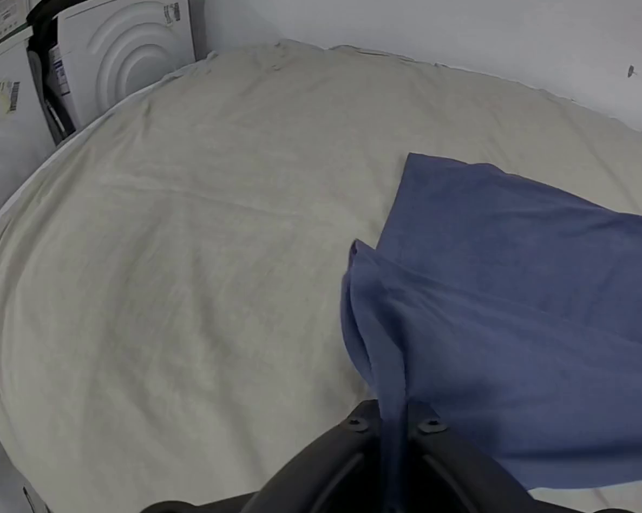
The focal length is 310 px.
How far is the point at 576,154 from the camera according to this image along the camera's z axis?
1.209ft

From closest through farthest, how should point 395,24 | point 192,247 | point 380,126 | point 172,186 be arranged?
point 192,247 → point 172,186 → point 380,126 → point 395,24

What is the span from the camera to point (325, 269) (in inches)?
9.69

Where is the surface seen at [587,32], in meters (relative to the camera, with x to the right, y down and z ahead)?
(0.746, -0.724, 0.521)

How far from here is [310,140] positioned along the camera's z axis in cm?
38.3

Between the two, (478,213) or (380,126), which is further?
(380,126)

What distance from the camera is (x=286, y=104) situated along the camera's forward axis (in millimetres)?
481

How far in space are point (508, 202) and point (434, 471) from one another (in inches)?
10.53

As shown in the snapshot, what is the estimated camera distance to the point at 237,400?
183 millimetres

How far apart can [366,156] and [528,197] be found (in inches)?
7.45

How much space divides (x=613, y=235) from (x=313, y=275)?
0.296 meters

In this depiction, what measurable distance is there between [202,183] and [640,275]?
475mm

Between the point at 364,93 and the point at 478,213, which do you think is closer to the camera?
the point at 478,213

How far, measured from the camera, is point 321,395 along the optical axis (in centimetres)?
18.1

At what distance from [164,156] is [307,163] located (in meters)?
0.219

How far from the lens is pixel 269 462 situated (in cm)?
15.6

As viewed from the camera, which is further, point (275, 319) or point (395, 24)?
point (395, 24)

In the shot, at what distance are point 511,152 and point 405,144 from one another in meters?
0.156

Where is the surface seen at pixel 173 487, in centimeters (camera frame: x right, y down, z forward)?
(-10.2, 13.8, 14.6)

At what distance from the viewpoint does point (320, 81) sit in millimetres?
561

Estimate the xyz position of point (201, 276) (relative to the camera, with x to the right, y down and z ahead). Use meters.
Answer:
(-0.102, 0.016, 0.253)

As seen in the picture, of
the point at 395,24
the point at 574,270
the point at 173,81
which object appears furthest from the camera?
the point at 395,24

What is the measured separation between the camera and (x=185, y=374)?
0.646 ft
